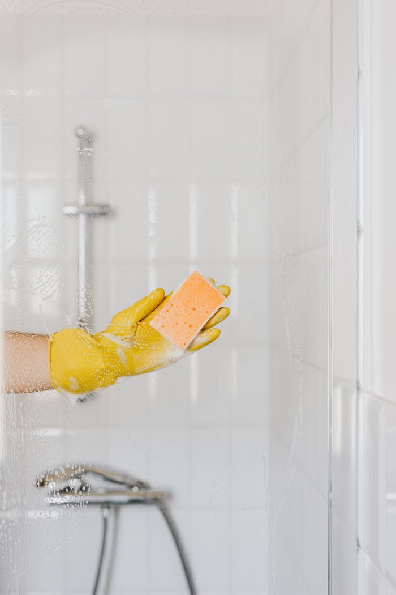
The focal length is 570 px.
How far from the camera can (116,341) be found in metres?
0.88

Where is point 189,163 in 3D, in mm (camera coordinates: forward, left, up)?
(889, 14, 207)

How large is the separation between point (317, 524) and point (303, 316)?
0.33 metres

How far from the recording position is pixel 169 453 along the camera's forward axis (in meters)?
0.89

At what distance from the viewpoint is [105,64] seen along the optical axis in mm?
876

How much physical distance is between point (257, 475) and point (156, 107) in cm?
59

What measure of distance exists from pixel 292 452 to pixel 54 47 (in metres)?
0.72

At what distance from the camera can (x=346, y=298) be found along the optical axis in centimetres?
91

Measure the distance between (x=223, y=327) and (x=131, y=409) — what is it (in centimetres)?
19

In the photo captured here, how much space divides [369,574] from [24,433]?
0.56 meters

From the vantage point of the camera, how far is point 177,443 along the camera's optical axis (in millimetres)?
893

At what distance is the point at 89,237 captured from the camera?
880 millimetres

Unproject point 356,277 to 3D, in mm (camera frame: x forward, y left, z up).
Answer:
(899, -247, 31)

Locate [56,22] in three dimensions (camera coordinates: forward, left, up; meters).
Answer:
(0.87, 0.21, 0.42)

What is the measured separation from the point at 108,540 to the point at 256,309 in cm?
42

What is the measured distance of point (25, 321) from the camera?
883mm

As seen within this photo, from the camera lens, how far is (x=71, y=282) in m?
0.88

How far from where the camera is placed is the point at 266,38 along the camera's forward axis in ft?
2.88
